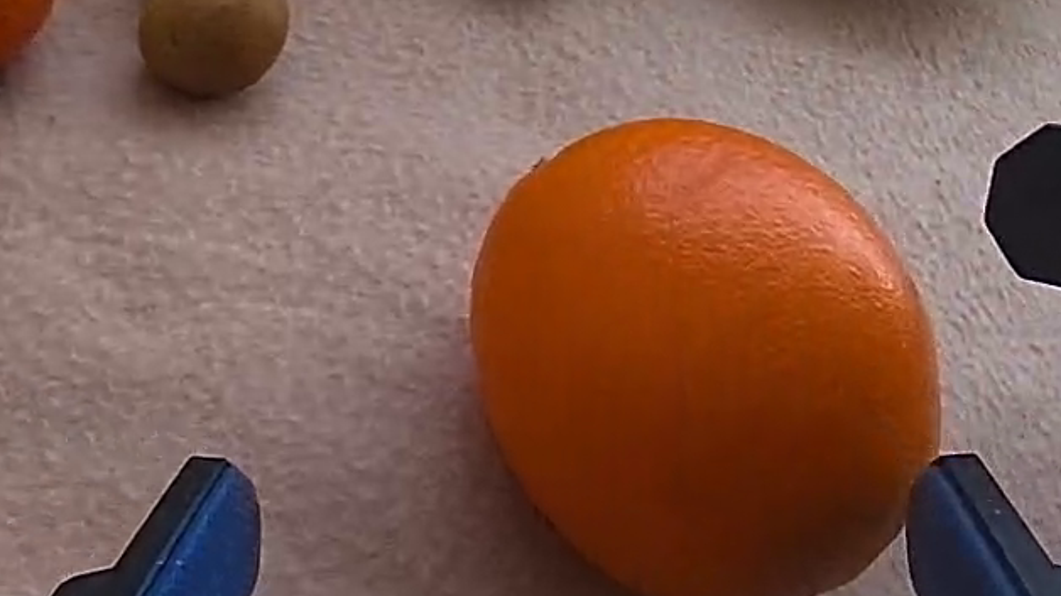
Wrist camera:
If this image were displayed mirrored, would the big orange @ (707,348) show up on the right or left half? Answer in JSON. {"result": "left"}
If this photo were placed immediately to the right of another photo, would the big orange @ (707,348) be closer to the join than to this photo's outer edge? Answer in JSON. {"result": "no"}
